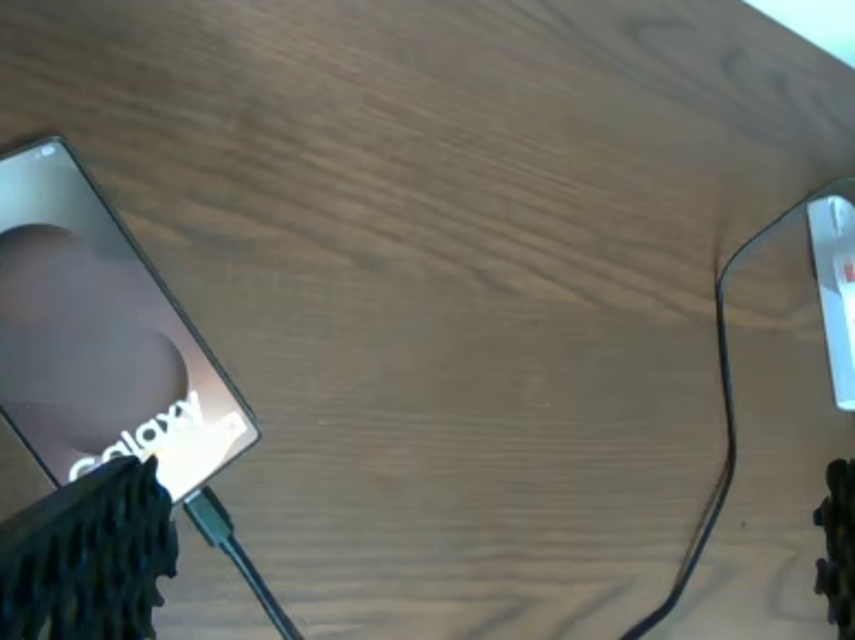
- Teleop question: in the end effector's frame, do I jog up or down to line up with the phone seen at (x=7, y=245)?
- down
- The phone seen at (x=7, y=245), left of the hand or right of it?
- left
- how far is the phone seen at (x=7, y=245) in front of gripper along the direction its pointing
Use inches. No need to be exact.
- about 7 inches
